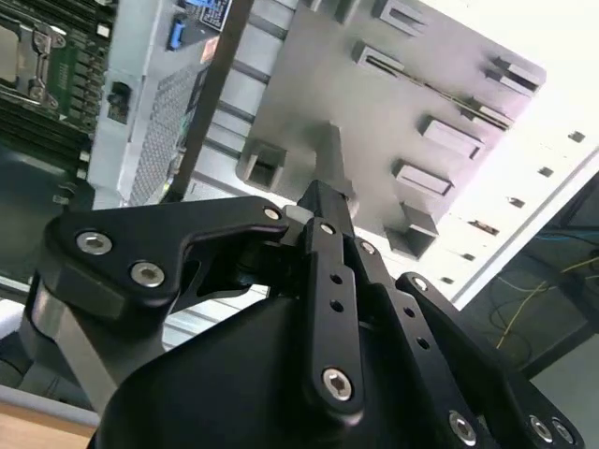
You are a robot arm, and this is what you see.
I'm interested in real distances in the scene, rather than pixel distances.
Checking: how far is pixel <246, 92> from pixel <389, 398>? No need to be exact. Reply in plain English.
I'd say 0.31m.
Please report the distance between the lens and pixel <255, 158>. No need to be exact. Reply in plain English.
It's about 0.32m away.
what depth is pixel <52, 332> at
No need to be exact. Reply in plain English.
0.08m, roughly.
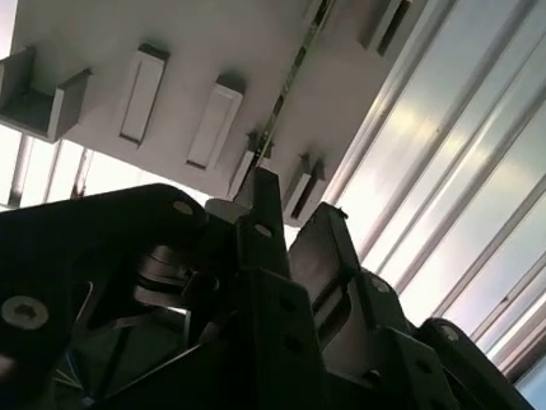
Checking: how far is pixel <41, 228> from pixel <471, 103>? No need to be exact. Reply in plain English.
I'd say 0.28m.
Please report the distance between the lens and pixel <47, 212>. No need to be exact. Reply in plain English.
It's about 0.09m away.
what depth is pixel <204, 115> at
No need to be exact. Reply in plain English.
0.30m, roughly.
